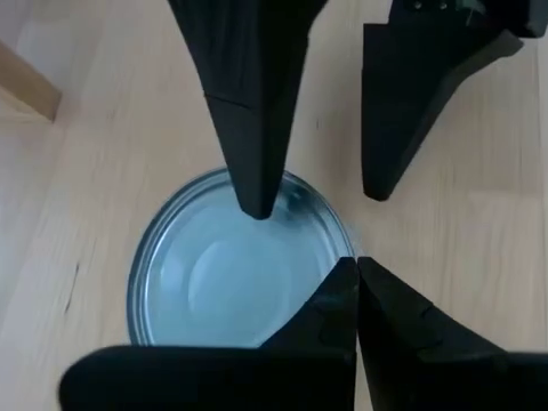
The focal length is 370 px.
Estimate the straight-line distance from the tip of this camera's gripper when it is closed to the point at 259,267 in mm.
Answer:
27

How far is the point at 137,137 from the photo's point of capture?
185 millimetres

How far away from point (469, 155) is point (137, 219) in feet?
0.505

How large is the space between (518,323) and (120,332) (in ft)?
0.535

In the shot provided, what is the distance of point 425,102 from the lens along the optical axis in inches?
5.11

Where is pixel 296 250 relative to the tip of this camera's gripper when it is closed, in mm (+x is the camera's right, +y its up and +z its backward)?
(-14, 6, -7)

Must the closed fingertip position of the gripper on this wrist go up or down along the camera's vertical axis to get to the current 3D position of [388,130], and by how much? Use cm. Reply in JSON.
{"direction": "up", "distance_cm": 4.9}

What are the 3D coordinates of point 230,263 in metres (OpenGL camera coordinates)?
(-0.014, -0.018, -0.120)

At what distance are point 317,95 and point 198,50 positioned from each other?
10.2 centimetres

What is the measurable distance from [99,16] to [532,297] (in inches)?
10.04

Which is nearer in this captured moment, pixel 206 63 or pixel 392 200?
pixel 206 63

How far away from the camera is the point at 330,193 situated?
0.539 ft

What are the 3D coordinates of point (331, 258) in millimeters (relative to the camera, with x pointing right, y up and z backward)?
(18, -16, -111)

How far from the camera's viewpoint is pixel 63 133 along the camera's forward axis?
191 millimetres

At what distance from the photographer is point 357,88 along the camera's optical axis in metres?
0.178

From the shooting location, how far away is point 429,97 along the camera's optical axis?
0.423 ft

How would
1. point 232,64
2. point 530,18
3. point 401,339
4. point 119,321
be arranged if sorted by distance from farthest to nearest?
point 119,321 > point 530,18 > point 232,64 > point 401,339

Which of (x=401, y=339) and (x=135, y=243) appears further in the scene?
(x=135, y=243)

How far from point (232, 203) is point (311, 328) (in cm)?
6.6

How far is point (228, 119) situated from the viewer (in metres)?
0.093

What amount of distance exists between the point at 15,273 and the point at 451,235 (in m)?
0.191

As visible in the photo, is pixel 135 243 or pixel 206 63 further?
pixel 135 243

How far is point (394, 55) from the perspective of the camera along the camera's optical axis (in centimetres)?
13.6

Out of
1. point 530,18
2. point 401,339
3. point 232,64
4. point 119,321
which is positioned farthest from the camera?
point 119,321

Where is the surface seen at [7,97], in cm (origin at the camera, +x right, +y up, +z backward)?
(-11.7, 4.8, -17.5)

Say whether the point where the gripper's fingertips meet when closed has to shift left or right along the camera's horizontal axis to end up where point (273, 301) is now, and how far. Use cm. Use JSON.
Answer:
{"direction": "left", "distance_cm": 2.1}

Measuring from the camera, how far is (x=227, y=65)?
85 mm
